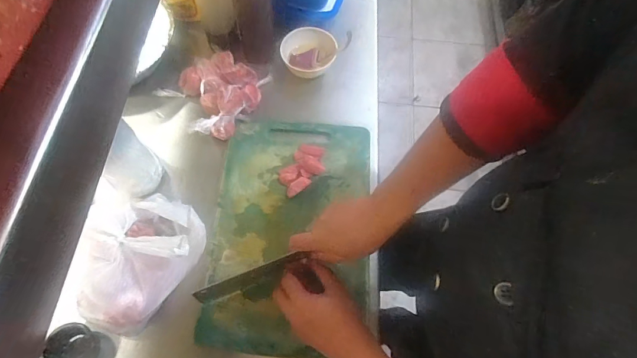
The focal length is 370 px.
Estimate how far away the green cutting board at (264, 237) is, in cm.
60.4
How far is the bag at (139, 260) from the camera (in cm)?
53.9
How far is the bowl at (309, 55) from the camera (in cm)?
72.2
